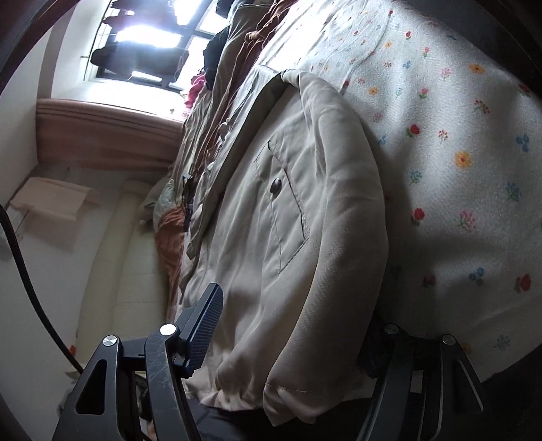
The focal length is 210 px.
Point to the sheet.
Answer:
[464,159]

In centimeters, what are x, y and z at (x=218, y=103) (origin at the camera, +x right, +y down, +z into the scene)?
(-24.5, -55.1, 88.1)

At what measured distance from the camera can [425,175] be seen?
73mm

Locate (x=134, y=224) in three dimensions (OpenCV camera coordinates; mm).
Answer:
(-1126, 16, 1511)

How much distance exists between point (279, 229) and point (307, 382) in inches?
4.04

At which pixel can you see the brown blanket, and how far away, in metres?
(169, 232), 1.154 metres

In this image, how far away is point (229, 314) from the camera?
0.654 ft

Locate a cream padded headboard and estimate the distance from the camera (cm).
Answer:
[110, 270], 115.5 cm

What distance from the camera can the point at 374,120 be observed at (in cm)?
10.6

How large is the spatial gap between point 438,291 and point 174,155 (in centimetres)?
194.0

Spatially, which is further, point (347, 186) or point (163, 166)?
point (163, 166)

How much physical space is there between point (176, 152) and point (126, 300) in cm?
123.7

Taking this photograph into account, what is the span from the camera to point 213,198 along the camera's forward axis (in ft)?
1.208

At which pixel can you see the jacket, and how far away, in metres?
[291,236], 0.130 metres

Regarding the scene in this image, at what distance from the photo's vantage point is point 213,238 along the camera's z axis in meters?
0.348

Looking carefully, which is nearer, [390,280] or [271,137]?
[390,280]

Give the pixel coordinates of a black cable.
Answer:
(14, 244)

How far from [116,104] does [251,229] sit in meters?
1.946

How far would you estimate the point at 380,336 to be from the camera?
65mm

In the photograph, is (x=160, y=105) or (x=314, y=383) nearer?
(x=314, y=383)

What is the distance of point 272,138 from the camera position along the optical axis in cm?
22.6

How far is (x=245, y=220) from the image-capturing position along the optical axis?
216mm
